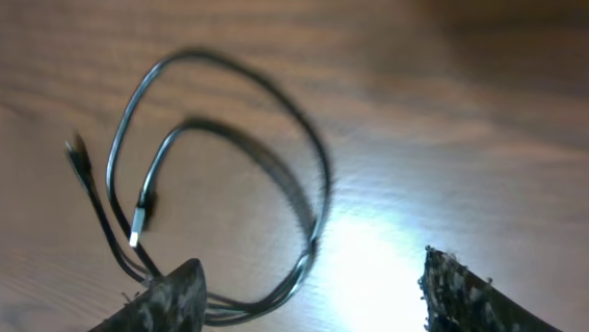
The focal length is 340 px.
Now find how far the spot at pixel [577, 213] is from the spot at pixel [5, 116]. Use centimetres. 39.1 cm
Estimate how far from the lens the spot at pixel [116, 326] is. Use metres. 0.066 m
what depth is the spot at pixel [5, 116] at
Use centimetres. 28.4 cm
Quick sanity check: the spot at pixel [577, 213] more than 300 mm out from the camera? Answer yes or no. no
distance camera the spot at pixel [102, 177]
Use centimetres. 25.3 cm
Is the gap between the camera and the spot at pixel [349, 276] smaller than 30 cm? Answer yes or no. yes
